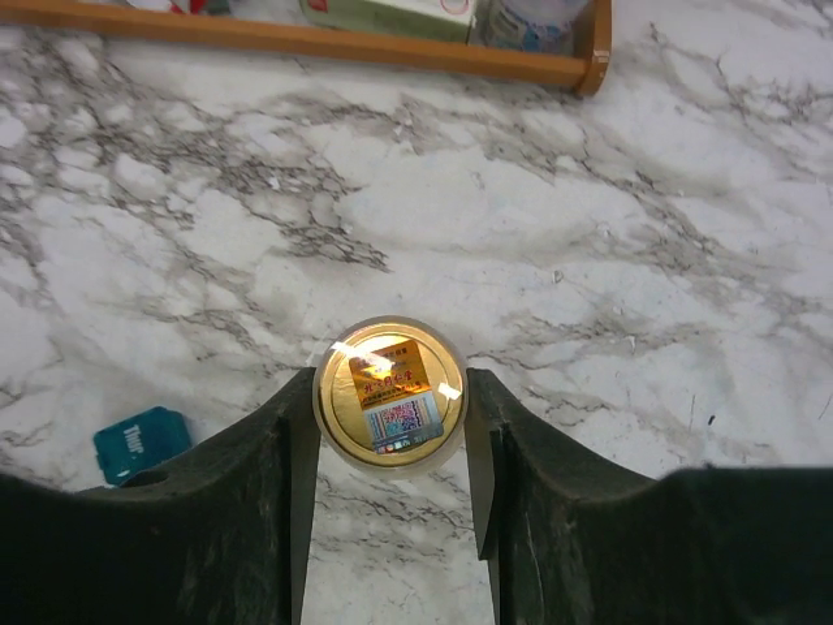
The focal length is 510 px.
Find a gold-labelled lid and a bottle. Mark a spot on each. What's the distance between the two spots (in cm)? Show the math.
Gold-labelled lid: pixel (371, 371), depth ≈ 12.8 cm
Bottle: pixel (518, 25), depth ≈ 31.2 cm
Difference across the image ≈ 20.5 cm
Depth difference = 31.2 - 12.8 = 18.4 cm
Straight-line distance = √(difference across the image² + depth difference²) = √(20.5² + 18.4²) = 27.5 cm
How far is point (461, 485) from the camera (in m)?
0.281
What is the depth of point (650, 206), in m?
0.327
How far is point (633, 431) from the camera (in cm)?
29.3
